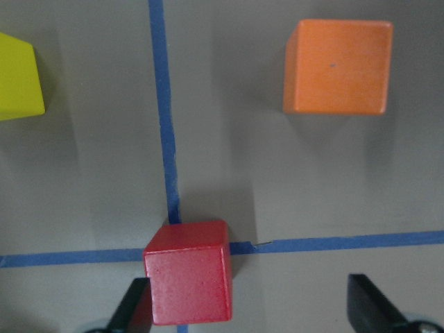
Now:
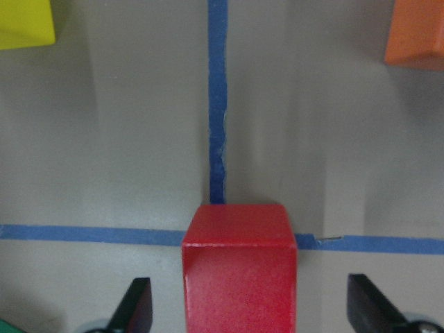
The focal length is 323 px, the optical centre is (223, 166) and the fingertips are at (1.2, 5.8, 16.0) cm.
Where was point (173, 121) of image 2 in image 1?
[136, 163]
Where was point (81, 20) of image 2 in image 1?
[64, 96]
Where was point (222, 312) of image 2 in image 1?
[178, 302]
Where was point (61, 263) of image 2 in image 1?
[54, 284]
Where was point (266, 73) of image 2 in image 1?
[202, 125]
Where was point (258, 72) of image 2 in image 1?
[196, 124]
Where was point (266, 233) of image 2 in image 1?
[204, 239]
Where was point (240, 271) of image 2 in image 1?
[188, 269]
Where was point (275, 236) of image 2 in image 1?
[211, 240]
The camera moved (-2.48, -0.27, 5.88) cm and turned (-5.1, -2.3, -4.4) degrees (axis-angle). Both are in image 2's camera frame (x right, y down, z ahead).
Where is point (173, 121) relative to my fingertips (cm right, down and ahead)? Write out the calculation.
Match in image 1: (136, 163)
Lens distortion: small
Corrected for the turn = (136, 163) rotated by (5.1, 2.3, 4.4) degrees = (151, 128)
Disparity in x = 151 - 173 = -22 px
Pixels from centre = 151 - 223 = -72 px
Depth = (focal length × move right - pixels from centre × move ahead) / disparity = (323 × (-2.48) - (-72) × 5.88) / (-22) = (-801.04 - (-423.36)) / (-22) = -377.68 / (-22) = 17.2 cm
Right of the camera = (x - centre x) × depth / focal length = (173 - 223) × 17.2 / 323 = -2.7 cm
Down from the camera = (y - centre y) × depth / focal length = (121 - 166) × 17.2 / 323 = -2.4 cm
Offset = (right, down, depth) - fingertips = (-2.7, -2.4, 17.2) - (1.2, 5.8, 16.0) = (-3.9, -8.2, 1.2) cm
Between the fingers? no
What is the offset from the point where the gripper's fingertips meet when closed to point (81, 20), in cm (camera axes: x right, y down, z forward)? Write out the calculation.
Match in image 1: (64, 96)
Lens distortion: small
Corrected for the turn = (64, 96) rotated by (5.1, 2.3, 4.4) degrees = (83, 55)
Disparity in y = 55 - 20 = 35 px
Pixels from centre = 55 - 166 = -111 px
Depth = (focal length × move down - pixels from centre × move ahead) / disparity = (323 × (-0.27) - (-111) × 5.88) / 35 = (-87.21 - (-652.68)) / 35 = 565.47 / 35 = 16.2 cm
Right of the camera = (x - centre x) × depth / focal length = (81 - 223) × 16.2 / 323 = -7.1 cm
Down from the camera = (y - centre y) × depth / focal length = (20 - 166) × 16.2 / 323 = -7.3 cm
Offset = (right, down, depth) - fingertips = (-7.1, -7.3, 16.2) - (1.2, 5.8, 16.0) = (-8.3, -13.1, 0.2) cm
Between the fingers? no
